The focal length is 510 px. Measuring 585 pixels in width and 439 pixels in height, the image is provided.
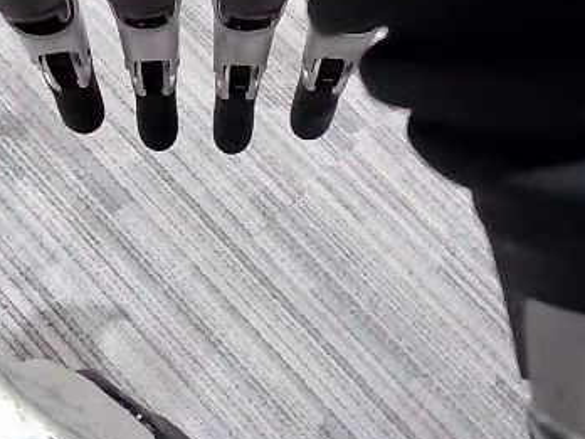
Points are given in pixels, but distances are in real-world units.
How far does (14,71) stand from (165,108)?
533mm

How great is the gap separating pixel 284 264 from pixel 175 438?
241mm

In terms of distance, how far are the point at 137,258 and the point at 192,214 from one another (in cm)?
8.6

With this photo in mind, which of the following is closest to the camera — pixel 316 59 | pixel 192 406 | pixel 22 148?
pixel 316 59

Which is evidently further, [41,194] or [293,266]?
[293,266]

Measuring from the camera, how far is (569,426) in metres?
0.094

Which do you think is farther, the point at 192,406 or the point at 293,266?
the point at 293,266

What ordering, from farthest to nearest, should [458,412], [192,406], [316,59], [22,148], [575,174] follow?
[458,412]
[22,148]
[192,406]
[316,59]
[575,174]

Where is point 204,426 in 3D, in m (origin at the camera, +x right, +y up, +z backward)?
(-0.092, -0.217, -0.516)

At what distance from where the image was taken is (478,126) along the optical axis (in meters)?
0.071

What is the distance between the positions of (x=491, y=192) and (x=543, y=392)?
42mm

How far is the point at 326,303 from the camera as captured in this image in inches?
24.27

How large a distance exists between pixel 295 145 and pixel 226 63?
53.7 cm

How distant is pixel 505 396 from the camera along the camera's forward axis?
0.644 m

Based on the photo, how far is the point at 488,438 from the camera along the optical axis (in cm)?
61.6

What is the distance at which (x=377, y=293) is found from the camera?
64.3 centimetres

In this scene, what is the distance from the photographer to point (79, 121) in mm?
159

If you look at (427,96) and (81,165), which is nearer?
(427,96)

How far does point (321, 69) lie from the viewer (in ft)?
0.499

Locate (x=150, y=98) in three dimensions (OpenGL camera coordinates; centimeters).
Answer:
(-4.7, 4.0, -16.7)

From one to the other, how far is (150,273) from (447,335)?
0.368 m

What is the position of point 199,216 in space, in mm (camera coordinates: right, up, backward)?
(-111, 4, -605)

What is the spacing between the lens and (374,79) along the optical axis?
78mm
